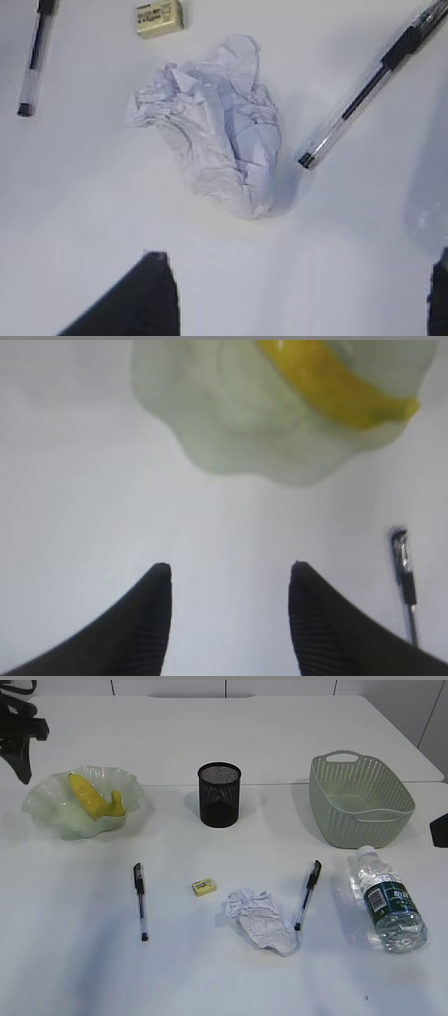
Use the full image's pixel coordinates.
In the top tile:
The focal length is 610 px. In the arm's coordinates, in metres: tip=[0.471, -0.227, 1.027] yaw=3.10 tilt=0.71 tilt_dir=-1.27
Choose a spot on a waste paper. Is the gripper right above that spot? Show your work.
Waste paper: pixel (216, 126)
Going straight down, the gripper lands at: (409, 280)
Error right in the picture ≈ -0.101 m
Error up in the picture ≈ 0.086 m
Picture right, in the arm's axes = (cos(yaw), sin(yaw)) = (cos(3.10), sin(3.10)) = (-0.999, 0.042)
Picture up, in the arm's axes = (-sin(yaw), cos(yaw)) = (-0.042, -0.999)
Move = error right × picture right + error up × picture up = -0.101 × (-0.999, 0.042) + 0.086 × (-0.042, -0.999) = (0.097, -0.090) m
New position = tip + move = (0.471, -0.227) + (0.097, -0.090) = (0.568, -0.317) m
Length of the move = √(0.097² + (-0.090)²) = 0.132 m
Lined up (within 0.02 m)? 0.132 ≥ 0.02, so no
